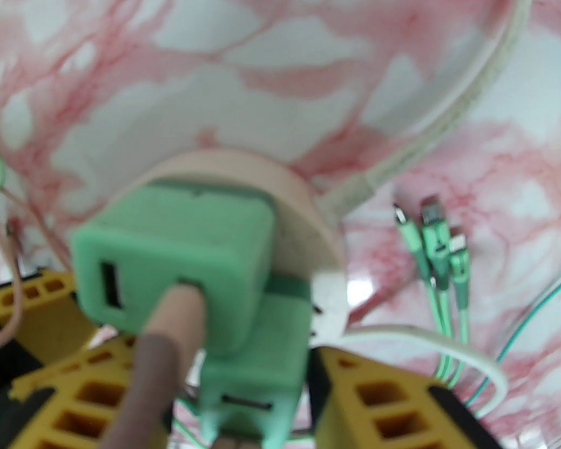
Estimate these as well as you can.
Q: Checking: how far is pixel (x=533, y=80) from my camera right now (centimetres)? Number only.
A: 10.6
Q: distance camera pixel (x=473, y=89)
Measure in centimetres. Number only.
A: 11.1
Q: Measure how far pixel (x=473, y=89) and pixel (x=447, y=129) are from each other. Measure in centimetres. Number only.
A: 1.9
